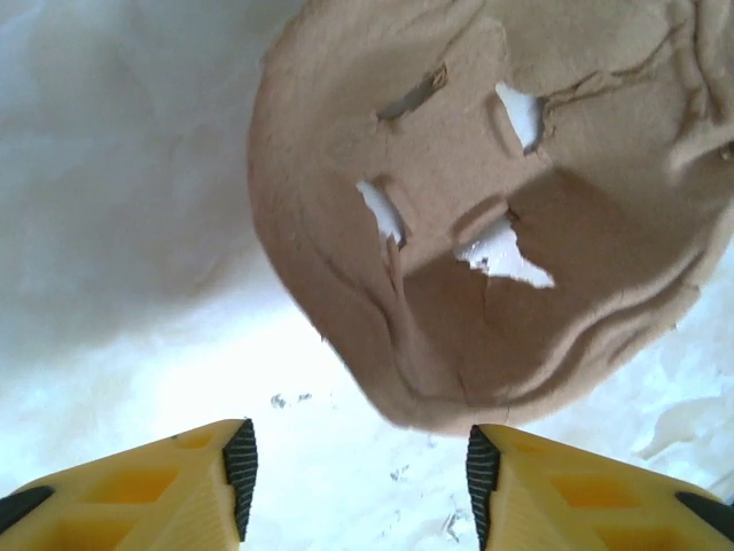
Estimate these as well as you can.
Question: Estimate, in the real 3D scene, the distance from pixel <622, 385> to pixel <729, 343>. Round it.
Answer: approx. 6 centimeters

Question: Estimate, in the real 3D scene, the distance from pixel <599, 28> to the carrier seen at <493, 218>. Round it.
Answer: approx. 6 centimeters

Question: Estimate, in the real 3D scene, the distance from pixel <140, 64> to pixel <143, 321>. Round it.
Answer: approx. 6 centimeters

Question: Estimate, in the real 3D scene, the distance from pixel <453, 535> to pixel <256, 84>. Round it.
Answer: approx. 18 centimeters

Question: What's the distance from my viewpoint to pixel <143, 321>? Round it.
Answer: approx. 12 centimeters

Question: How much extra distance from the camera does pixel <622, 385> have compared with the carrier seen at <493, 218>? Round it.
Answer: approx. 4 centimeters

